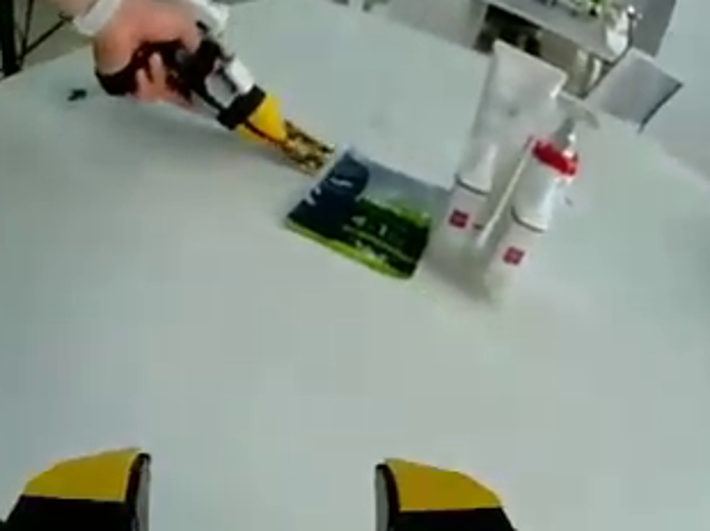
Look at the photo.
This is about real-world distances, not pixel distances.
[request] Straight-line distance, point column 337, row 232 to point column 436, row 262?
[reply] around 0.087 m
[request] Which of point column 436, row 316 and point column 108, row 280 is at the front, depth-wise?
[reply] point column 108, row 280
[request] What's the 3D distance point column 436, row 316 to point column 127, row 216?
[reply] around 0.256 m
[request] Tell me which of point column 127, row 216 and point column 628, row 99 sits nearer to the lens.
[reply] point column 127, row 216
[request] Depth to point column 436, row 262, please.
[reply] around 0.407 m
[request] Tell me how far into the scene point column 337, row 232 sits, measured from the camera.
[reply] around 0.404 m
